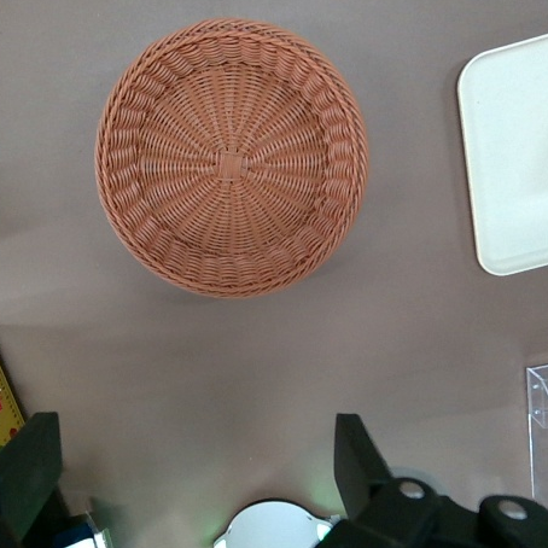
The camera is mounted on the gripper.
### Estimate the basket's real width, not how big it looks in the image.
0.289 meters

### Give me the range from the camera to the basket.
0.534 meters

